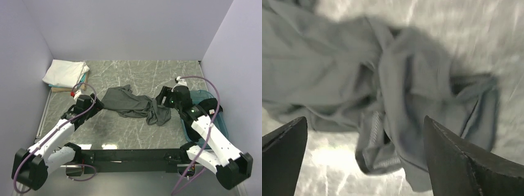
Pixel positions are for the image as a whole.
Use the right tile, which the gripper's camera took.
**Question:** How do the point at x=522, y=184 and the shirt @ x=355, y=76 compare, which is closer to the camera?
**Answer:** The point at x=522, y=184.

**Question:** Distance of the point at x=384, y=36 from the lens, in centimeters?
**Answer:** 30.4 cm.

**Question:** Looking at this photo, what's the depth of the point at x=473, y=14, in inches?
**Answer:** 11.6 in.

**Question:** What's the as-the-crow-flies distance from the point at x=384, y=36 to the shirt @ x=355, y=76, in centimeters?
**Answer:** 6.4 cm.

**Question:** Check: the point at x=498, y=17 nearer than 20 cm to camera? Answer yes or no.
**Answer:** No.

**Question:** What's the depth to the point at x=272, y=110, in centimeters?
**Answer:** 35.6 cm.

